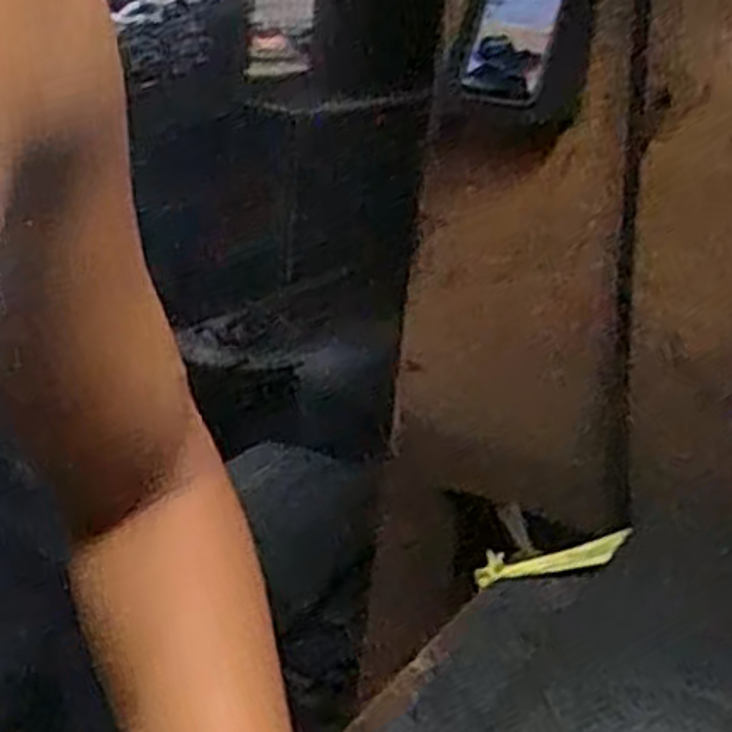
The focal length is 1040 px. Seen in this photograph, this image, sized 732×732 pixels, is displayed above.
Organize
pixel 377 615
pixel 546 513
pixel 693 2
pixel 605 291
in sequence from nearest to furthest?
pixel 693 2 < pixel 605 291 < pixel 546 513 < pixel 377 615

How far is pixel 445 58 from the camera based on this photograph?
0.998 metres

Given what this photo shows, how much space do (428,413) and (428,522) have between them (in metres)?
0.128

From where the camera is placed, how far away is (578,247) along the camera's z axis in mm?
995

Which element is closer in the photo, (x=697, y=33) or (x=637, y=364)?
(x=697, y=33)

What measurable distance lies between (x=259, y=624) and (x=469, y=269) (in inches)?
26.43

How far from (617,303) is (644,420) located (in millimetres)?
116

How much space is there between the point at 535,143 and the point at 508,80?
0.090 meters

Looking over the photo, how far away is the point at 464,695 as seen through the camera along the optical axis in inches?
26.07

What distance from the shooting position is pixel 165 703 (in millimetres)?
422

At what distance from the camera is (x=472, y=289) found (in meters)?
1.072

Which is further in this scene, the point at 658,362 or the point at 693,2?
the point at 658,362

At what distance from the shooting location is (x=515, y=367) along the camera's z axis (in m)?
1.164

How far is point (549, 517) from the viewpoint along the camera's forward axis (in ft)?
3.662

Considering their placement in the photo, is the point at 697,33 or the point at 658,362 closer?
the point at 697,33

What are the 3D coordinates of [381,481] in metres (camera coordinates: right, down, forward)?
(0.019, 0.143, 1.298)

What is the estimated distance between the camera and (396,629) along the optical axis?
4.107 ft

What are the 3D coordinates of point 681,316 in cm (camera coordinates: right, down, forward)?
(31.3, -4.9, 104.2)

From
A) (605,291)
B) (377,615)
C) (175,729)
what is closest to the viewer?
(175,729)

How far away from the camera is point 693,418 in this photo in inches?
39.73

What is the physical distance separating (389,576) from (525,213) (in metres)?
0.491

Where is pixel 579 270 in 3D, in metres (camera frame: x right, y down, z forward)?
(0.205, -0.091, 1.003)

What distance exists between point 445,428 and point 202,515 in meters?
0.797
